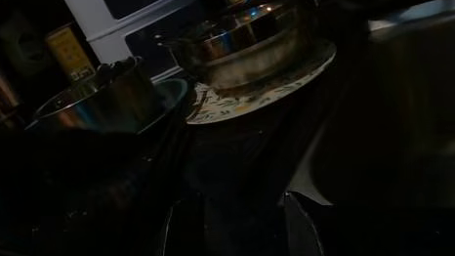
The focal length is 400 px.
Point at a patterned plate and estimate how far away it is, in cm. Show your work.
Position in the image: (219, 108)
Edges: (193, 108), (333, 58)
Span in the image = sqrt((333 - 193)**2 + (108 - 58)**2) = 149 px
True span ~ 15.7 cm
Distance = focal length * true span / span in the image = 400 * 15.7 / 149 = 42.1 cm
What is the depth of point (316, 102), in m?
0.383
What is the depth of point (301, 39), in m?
0.393
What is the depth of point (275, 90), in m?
0.386
